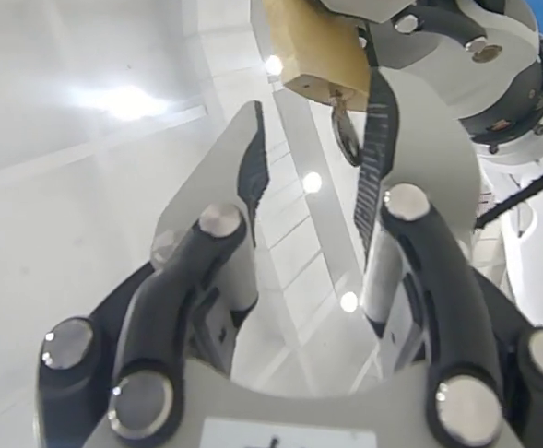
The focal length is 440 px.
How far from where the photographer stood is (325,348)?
470.7 cm

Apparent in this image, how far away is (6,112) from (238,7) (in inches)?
86.03

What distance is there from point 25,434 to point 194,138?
7.275ft

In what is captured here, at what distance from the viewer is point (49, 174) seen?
290.4 cm

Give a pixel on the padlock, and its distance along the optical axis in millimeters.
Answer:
[316, 53], 150 millimeters

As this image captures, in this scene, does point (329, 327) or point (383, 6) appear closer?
point (383, 6)

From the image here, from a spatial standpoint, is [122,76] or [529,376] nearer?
[529,376]

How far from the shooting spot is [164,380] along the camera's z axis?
0.262 ft

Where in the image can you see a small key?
(345, 133)

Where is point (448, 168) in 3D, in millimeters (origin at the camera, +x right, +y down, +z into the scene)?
(43, -14, 106)

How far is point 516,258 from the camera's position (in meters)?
0.429

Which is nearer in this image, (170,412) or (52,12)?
(170,412)

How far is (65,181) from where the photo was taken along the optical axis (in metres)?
2.987

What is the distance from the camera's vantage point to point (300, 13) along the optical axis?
0.493 feet

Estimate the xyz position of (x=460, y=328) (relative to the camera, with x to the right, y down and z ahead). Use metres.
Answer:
(0.033, 0.017, 0.082)

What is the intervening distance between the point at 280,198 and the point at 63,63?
2229 mm

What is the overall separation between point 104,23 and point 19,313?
2.027 meters

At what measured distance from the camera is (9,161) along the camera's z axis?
271.8cm

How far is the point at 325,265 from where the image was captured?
475.5 cm
